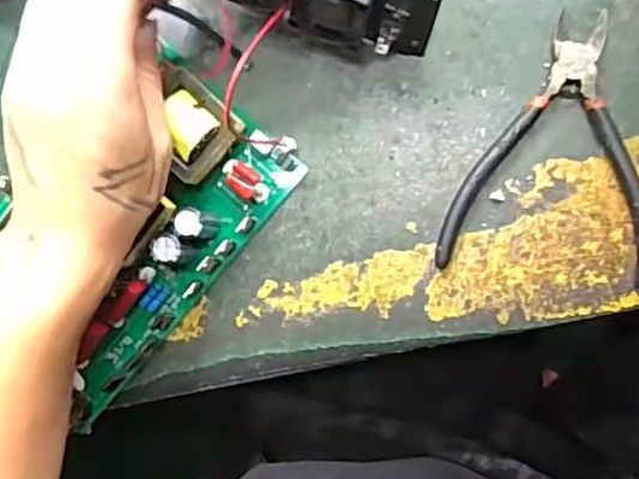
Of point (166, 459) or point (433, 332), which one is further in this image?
point (166, 459)

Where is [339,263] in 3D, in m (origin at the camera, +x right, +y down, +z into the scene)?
(0.012, 0.015, 0.396)

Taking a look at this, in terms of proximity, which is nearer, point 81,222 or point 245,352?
point 81,222

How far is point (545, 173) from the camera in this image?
37.6 cm

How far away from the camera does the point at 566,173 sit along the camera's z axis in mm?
375

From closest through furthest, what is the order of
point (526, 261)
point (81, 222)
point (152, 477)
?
point (81, 222) < point (526, 261) < point (152, 477)

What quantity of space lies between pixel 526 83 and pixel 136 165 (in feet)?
0.686

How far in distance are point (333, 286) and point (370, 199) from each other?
5.4cm

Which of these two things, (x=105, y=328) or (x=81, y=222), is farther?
(x=105, y=328)

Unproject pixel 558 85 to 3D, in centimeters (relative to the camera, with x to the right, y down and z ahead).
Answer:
(12.6, -8.0, 36.7)

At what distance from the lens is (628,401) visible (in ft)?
1.755

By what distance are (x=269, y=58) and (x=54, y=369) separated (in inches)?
8.10

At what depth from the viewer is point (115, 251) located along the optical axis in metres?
0.340

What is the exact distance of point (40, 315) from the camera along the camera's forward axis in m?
0.326

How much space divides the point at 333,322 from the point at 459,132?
12.8 cm

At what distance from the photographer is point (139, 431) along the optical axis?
101.7 cm

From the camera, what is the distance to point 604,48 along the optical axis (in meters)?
0.371

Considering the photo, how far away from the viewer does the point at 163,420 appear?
3.374 ft

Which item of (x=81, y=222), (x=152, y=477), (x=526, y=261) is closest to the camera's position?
(x=81, y=222)

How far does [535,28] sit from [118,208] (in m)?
0.236

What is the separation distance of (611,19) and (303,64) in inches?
6.56

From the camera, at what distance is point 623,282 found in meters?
0.366

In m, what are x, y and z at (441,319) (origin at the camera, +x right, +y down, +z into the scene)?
(0.069, 0.045, 0.385)
